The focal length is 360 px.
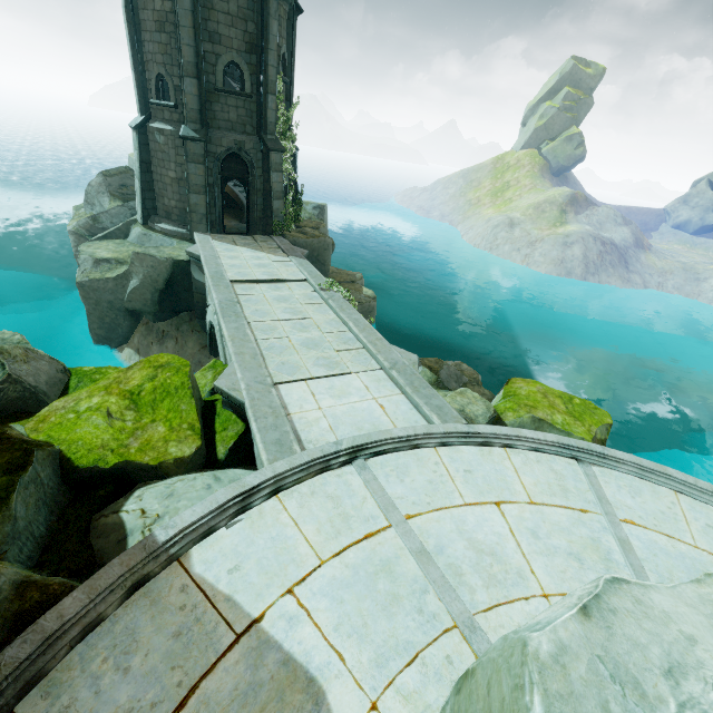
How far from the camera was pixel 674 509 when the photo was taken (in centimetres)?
641

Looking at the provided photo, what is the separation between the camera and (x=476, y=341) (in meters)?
36.3

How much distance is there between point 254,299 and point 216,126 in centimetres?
915

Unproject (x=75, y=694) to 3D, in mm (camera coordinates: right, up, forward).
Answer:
(-2663, -3201, 3375)

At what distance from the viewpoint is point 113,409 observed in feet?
22.2

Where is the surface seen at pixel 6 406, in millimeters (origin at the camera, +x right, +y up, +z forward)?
(-6711, -950, 6828)

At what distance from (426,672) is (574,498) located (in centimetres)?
402

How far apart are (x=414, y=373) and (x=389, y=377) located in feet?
2.09

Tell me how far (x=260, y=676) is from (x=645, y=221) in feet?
269

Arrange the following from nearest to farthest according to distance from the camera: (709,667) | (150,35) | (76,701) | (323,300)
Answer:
1. (709,667)
2. (76,701)
3. (323,300)
4. (150,35)

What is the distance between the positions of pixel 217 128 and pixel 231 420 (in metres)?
14.0

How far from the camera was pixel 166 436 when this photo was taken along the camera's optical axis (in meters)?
6.82

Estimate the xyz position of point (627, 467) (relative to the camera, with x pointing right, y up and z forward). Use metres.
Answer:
(5.38, -2.20, 7.07)

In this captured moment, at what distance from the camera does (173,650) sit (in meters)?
3.75

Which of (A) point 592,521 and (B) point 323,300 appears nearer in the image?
(A) point 592,521

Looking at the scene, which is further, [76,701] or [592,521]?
[592,521]

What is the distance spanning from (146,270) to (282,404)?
37.4ft

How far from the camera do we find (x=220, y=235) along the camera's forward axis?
16.9m

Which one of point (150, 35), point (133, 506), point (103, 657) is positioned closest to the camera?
point (103, 657)

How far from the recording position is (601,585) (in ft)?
3.70

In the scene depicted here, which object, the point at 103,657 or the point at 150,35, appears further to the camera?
the point at 150,35

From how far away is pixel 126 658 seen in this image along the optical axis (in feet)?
12.0

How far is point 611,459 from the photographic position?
7129 mm
